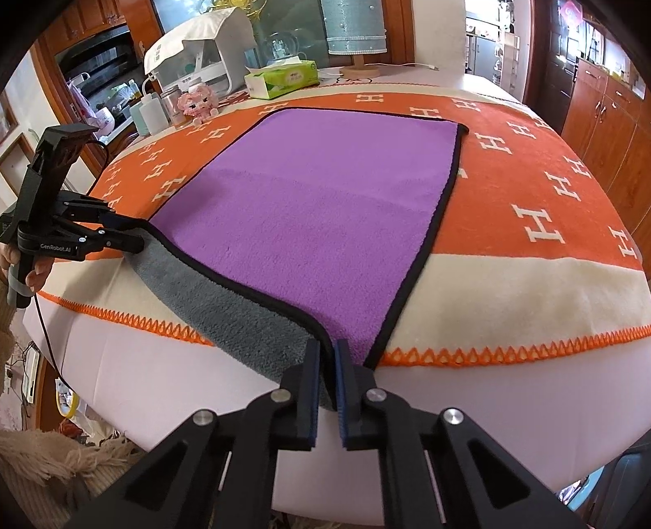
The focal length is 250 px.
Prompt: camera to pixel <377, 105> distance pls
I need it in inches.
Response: 13.4in

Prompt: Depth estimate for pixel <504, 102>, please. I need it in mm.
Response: 348mm

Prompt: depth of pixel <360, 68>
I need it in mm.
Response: 459mm

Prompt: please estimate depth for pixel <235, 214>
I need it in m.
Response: 0.222m

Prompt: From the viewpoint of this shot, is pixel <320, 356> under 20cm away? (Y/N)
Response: Y

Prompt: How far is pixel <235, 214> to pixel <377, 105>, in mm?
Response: 292mm

